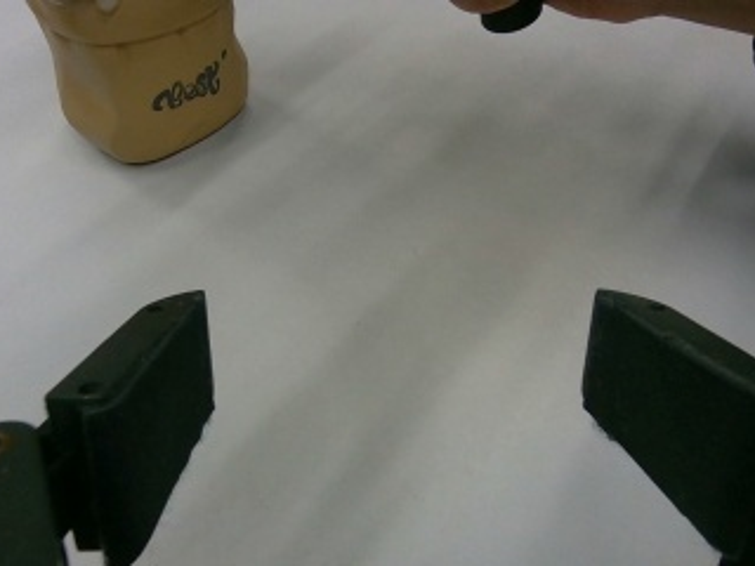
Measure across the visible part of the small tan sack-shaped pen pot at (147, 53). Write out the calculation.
Physical size ≈ 7.8 cm
Edges: (57, 81), (246, 81)
Size in the image = 246 − 57 = 189 px
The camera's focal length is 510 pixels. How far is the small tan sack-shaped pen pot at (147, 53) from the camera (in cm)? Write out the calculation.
Distance from the camera = focal length × physical size ÷ size in the image = 510 × 7.8 ÷ 189 = 21.0 cm
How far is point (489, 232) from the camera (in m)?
0.23
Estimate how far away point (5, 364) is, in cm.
18.2
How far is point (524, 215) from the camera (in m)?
0.23
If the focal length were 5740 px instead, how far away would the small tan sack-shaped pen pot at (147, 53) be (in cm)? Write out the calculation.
Distance from the camera = focal length × physical size ÷ size in the image = 5740 × 7.8 ÷ 189 = 236.9 cm
